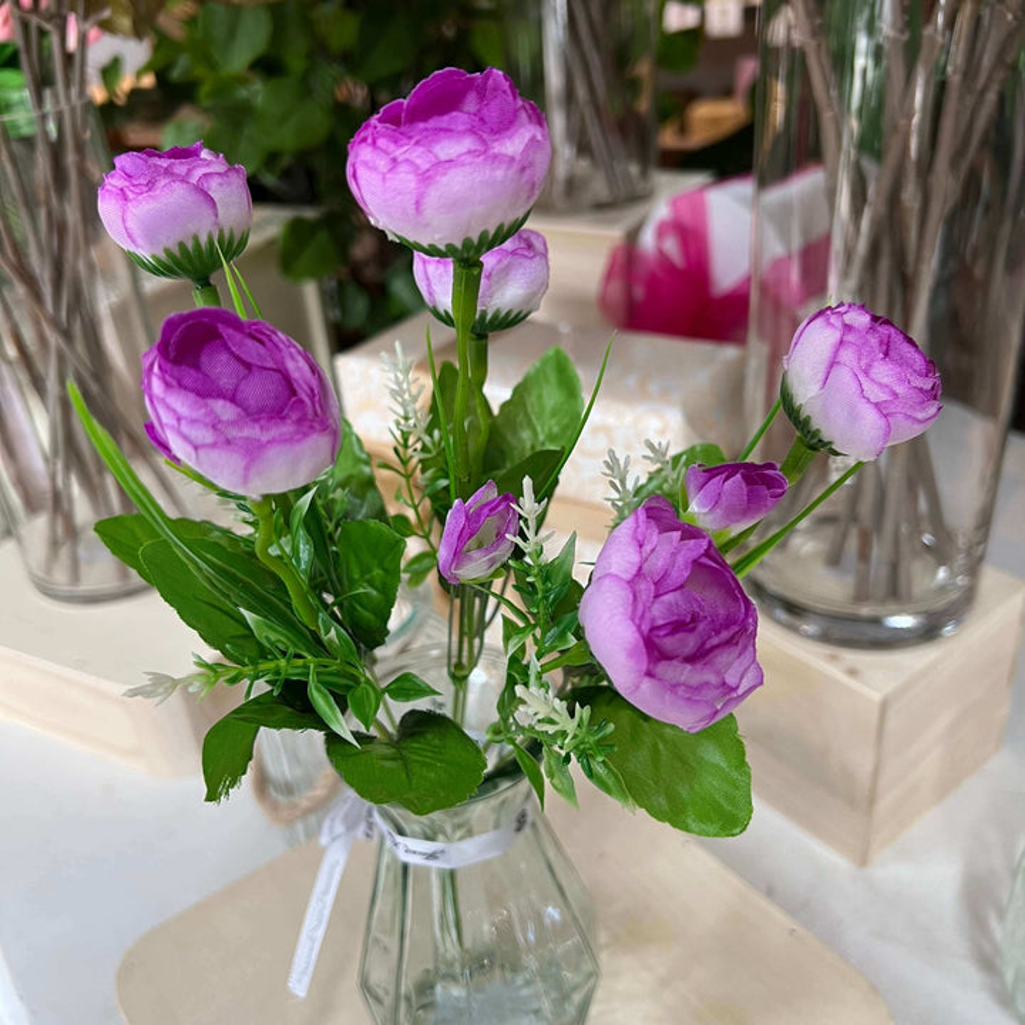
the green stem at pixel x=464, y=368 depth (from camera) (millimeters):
414
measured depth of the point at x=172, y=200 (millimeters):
391
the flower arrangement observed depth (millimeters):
434
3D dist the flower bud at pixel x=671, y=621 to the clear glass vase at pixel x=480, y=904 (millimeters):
168
